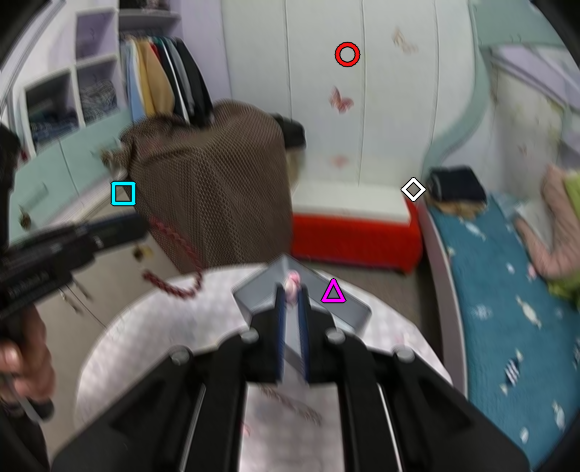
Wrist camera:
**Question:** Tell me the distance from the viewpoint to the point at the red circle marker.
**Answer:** In this image, the depth of the point at the red circle marker is roughly 81.9cm.

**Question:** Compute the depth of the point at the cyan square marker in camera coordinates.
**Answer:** The point at the cyan square marker is at a depth of 69.5cm.

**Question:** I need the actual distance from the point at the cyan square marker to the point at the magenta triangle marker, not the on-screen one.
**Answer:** The 3D distance between the point at the cyan square marker and the point at the magenta triangle marker comes to 86.7cm.

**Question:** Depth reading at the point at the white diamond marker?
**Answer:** From the lens, the point at the white diamond marker is about 118.3cm away.

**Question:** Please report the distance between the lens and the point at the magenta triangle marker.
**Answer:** The distance from the camera to the point at the magenta triangle marker is 25.3cm.

